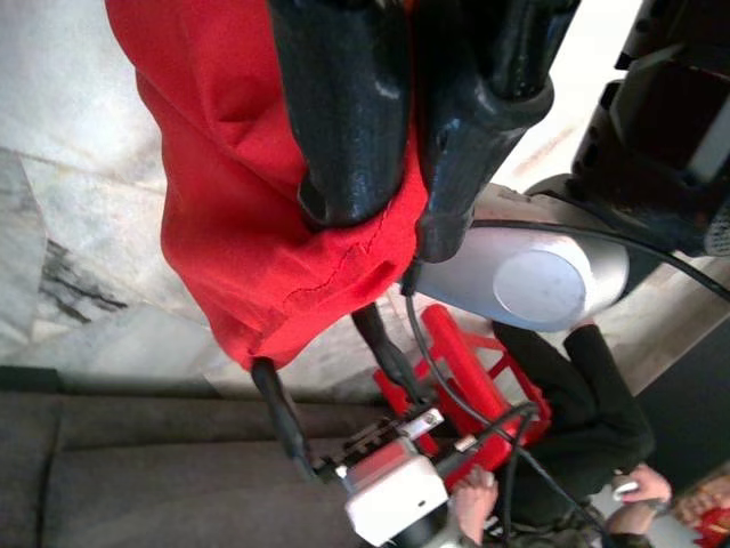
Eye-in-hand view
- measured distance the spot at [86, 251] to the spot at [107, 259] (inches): 1.6
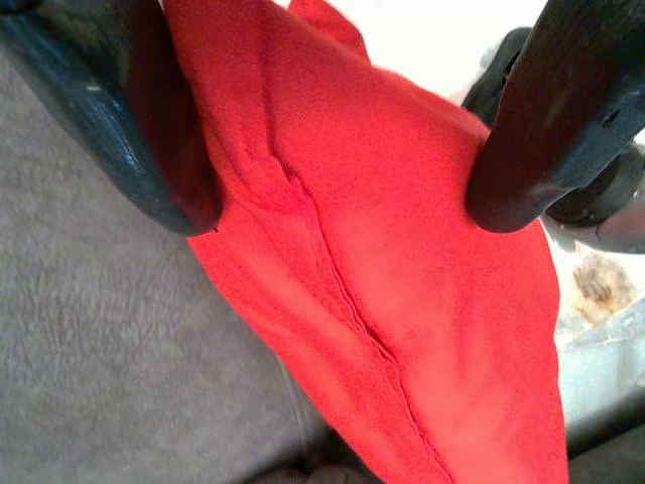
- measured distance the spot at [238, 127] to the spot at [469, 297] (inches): 2.9
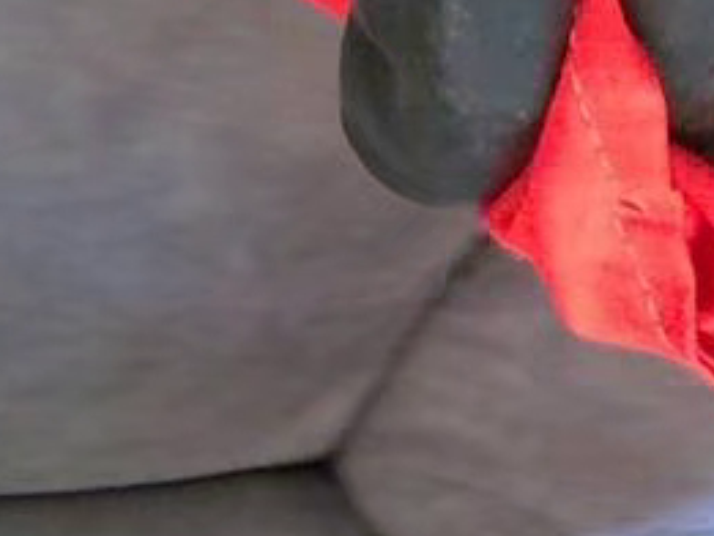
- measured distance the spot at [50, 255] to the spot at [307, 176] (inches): 4.5
